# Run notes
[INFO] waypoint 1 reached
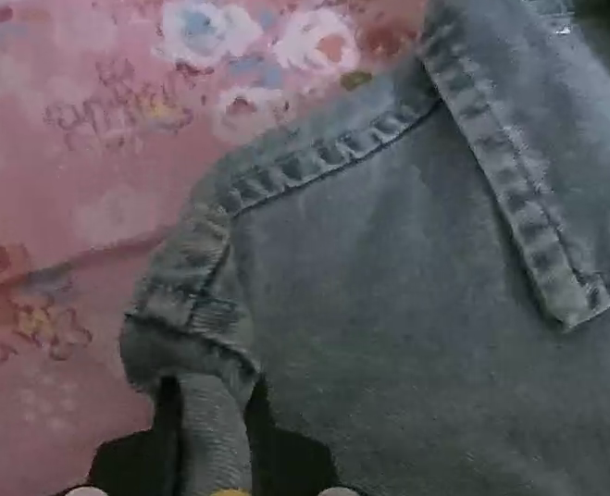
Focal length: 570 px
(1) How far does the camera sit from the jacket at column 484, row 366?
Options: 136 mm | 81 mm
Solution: 136 mm
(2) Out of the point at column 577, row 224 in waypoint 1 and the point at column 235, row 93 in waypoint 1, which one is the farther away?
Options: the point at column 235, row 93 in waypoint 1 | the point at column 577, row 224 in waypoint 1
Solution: the point at column 235, row 93 in waypoint 1
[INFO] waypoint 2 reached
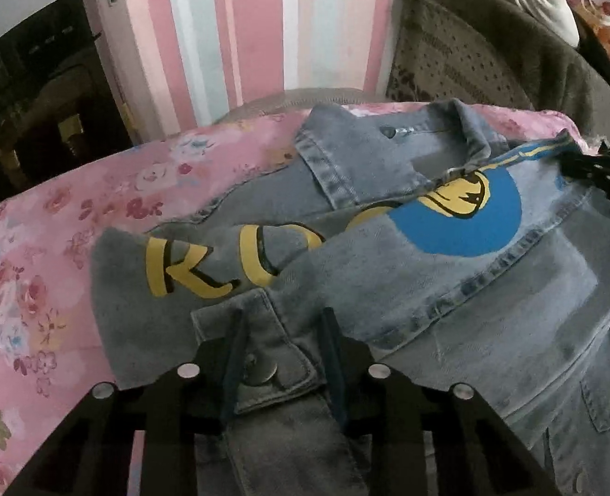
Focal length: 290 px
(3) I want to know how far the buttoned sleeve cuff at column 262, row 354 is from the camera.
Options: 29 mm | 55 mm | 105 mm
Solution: 105 mm
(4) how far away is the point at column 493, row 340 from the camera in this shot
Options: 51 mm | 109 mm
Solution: 109 mm
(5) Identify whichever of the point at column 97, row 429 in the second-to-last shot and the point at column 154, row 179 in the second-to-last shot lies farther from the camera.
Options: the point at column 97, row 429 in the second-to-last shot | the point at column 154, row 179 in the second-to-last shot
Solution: the point at column 154, row 179 in the second-to-last shot
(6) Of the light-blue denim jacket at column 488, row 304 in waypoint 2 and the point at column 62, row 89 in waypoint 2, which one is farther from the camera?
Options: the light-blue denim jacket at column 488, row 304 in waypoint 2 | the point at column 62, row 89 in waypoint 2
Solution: the point at column 62, row 89 in waypoint 2
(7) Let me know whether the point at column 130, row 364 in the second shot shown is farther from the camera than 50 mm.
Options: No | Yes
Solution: Yes
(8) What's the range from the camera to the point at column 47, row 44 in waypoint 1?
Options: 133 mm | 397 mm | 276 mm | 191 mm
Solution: 191 mm
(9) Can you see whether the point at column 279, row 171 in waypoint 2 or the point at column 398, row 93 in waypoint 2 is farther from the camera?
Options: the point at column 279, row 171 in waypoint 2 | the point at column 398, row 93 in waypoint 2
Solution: the point at column 398, row 93 in waypoint 2
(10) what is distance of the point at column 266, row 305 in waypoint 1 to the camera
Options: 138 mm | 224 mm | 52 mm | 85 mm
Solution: 138 mm
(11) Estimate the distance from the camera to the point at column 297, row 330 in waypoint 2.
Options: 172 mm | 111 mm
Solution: 111 mm
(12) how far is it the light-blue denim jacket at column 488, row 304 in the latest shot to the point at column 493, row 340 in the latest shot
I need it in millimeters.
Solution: 19 mm
